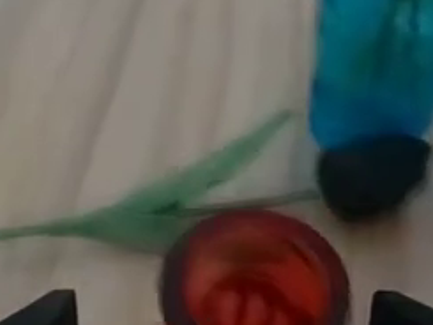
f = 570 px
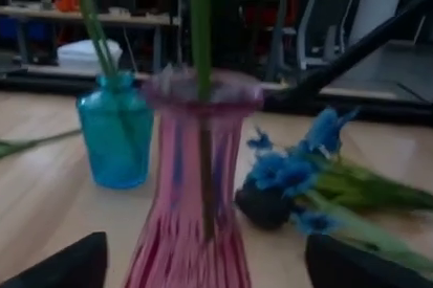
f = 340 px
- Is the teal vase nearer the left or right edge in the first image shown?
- Right
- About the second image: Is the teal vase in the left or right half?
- Left
